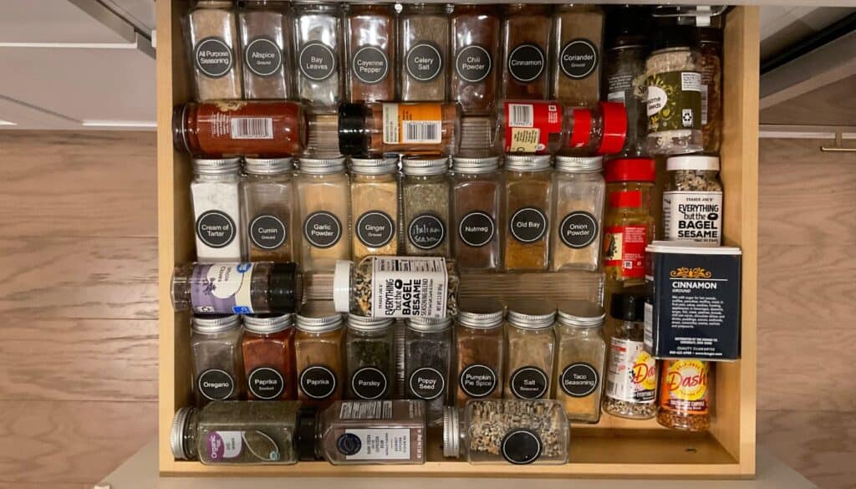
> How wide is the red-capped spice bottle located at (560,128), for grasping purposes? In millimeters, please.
43mm
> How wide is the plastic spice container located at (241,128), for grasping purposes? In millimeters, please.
44mm
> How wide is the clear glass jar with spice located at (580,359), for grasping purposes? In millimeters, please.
46mm
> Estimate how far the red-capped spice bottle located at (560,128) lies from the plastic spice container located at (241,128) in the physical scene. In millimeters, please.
273mm
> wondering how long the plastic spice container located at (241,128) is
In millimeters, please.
114mm
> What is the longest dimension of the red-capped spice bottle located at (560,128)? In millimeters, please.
112mm
